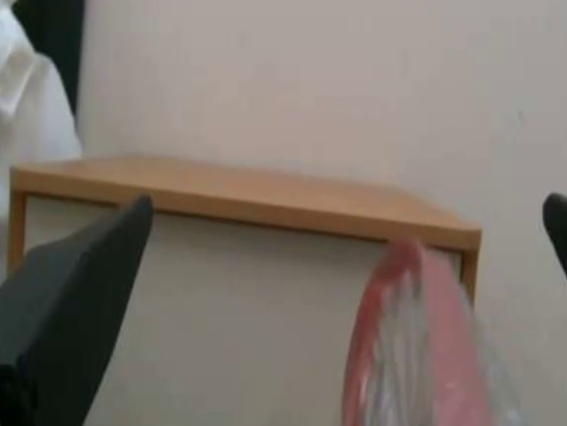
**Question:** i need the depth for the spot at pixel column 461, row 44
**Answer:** 70.4 centimeters

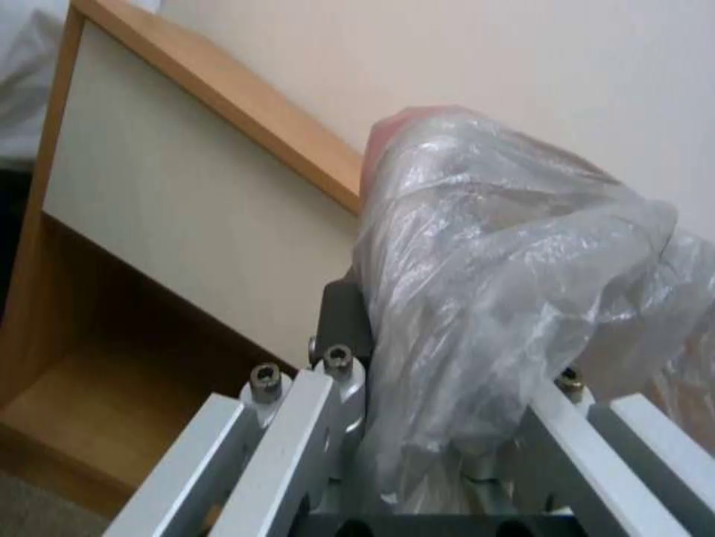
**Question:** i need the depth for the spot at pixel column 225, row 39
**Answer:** 62.3 centimeters

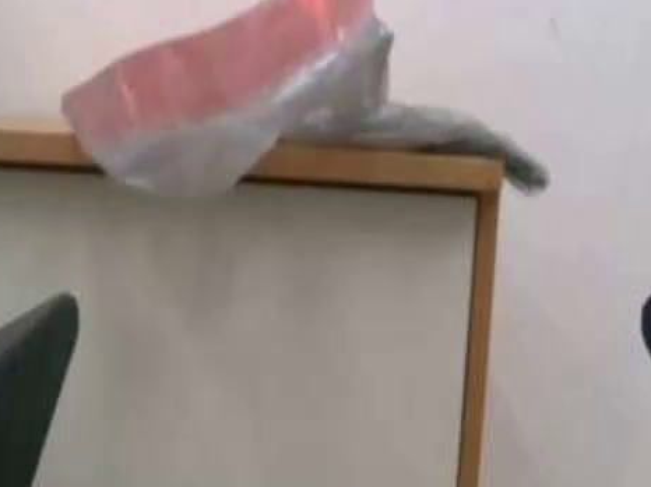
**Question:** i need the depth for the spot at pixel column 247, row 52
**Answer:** 28.6 centimeters

